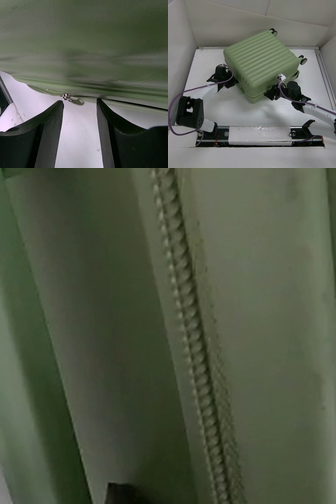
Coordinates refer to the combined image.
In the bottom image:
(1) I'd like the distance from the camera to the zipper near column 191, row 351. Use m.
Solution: ~0.114 metres.
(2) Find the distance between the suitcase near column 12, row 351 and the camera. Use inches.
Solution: ~5.1 inches.
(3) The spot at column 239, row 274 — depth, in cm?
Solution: ~10.2 centimetres.
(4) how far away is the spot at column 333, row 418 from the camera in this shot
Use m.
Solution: ~0.104 metres.
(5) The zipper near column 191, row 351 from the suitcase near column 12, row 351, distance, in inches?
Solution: ~1.5 inches.
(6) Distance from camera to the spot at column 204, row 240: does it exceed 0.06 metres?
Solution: Yes.
